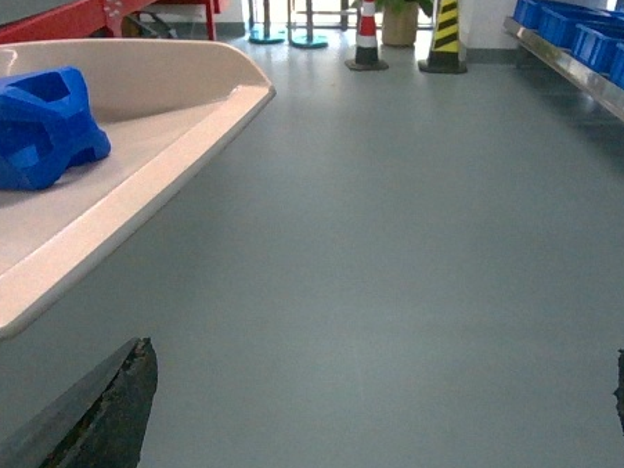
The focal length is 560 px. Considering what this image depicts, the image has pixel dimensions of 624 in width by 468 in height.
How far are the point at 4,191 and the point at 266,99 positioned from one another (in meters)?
0.145

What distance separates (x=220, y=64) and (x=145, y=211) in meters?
0.143

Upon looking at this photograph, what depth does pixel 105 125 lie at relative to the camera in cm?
32.6

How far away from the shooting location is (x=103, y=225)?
0.202 metres

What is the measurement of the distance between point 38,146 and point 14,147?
1.1 centimetres

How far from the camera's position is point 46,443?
73mm

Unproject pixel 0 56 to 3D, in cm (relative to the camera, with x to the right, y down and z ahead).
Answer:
(-18.3, -10.5, 32.3)

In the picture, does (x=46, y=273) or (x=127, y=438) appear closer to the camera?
(x=127, y=438)

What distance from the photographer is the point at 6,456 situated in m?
0.070

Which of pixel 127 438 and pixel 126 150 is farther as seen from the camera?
pixel 126 150

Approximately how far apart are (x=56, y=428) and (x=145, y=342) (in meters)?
0.026

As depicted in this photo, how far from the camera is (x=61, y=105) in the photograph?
0.257m

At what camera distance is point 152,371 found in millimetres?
100

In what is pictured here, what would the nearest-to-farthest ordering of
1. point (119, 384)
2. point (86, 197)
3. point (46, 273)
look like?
point (119, 384) < point (46, 273) < point (86, 197)

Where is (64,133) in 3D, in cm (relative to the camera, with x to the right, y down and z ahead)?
(-11.6, -4.7, 25.9)

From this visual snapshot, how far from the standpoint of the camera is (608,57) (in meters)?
2.594

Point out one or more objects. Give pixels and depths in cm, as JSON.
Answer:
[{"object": "tray", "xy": [147, 168], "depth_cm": 24.0}]

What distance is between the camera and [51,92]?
266mm
